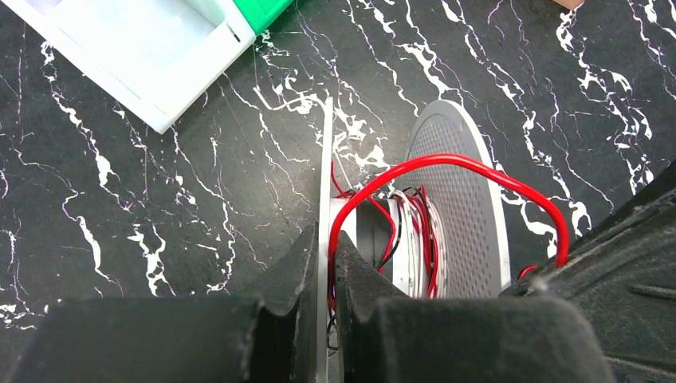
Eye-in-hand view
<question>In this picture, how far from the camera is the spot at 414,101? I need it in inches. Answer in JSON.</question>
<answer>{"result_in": 13.3}</answer>
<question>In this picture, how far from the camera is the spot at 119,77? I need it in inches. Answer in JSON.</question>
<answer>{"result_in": 12.4}</answer>
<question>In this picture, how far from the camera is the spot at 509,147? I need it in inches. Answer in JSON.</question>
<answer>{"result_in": 13.4}</answer>
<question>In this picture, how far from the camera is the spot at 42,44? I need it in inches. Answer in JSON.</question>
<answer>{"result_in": 12.5}</answer>
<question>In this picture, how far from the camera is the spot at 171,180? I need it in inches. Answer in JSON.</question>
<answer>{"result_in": 12.3}</answer>
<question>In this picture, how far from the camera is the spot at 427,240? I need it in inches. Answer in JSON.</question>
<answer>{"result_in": 7.1}</answer>
